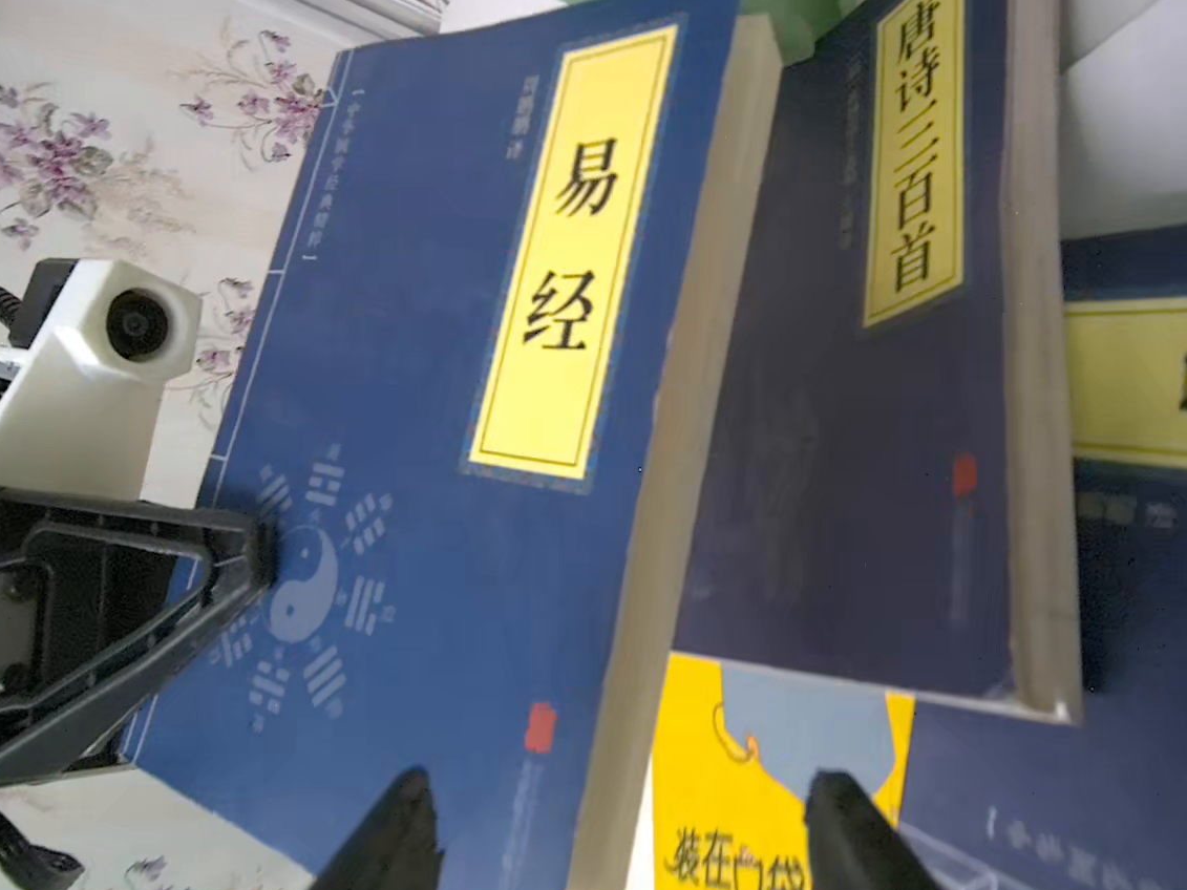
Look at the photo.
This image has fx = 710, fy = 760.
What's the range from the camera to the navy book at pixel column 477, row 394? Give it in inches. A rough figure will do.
Somewhere near 6 inches.
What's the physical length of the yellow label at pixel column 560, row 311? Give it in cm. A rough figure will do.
It comes to about 9 centimeters.
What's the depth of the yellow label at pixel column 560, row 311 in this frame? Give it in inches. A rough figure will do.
Somewhere near 6 inches.
